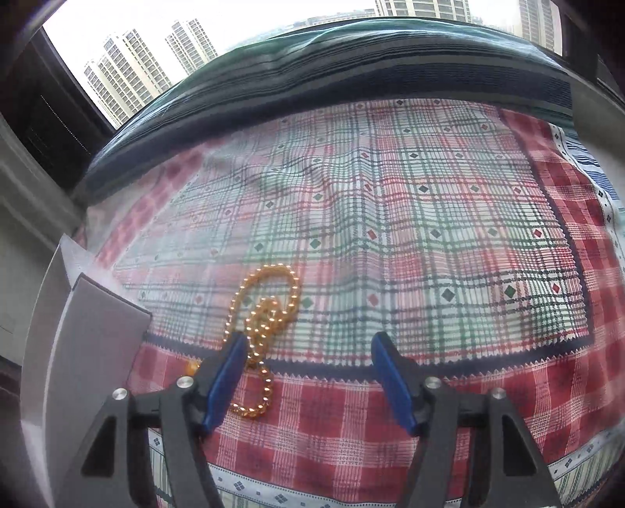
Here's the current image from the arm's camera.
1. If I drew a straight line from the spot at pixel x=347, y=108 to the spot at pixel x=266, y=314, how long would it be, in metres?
approx 0.267m
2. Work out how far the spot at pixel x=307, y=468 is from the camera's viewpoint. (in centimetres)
The camera is 11.2cm from the spot at pixel x=307, y=468.
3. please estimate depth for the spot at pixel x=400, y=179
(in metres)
Roughly 0.194m.
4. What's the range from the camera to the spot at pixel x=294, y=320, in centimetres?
It's 16.4cm away.
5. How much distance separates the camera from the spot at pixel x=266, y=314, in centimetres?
That's 17.2cm.
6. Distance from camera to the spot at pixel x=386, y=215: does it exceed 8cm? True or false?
true
